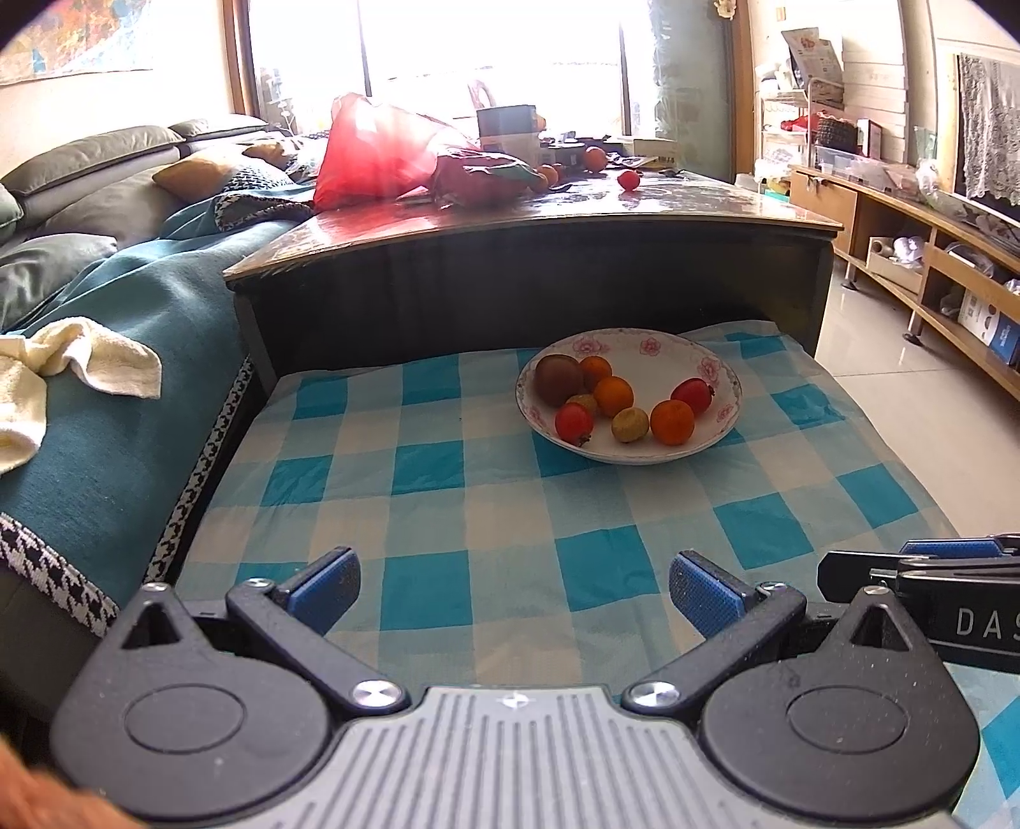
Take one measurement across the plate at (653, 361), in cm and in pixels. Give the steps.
True size ≈ 17.9 cm
Edge pixels: (515, 389), (741, 404)
Size in pixels = √((741 - 515)² + (404 - 389)²) = 226 px
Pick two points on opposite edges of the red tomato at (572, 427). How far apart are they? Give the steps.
True size ≈ 2.9 cm
Edge pixels: (566, 442), (581, 405)
Size in pixels = √((581 - 566)² + (442 - 405)²) = 40 px
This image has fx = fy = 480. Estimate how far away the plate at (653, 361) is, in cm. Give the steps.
Depth = focal length · true size / size in pixels = 480 · 17.9 / 226 = 38.0 cm
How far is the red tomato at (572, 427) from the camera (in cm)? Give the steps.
Depth = focal length · true size / size in pixels = 480 · 2.9 / 40 = 34.8 cm
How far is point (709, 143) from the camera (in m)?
2.27
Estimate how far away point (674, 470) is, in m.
0.33
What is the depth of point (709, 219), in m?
0.38
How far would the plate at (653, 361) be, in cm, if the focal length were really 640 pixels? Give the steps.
Depth = focal length · true size / size in pixels = 640 · 17.9 / 226 = 50.7 cm
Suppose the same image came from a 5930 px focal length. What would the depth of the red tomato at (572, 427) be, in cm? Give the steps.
Depth = focal length · true size / size in pixels = 5930 · 2.9 / 40 = 429.9 cm
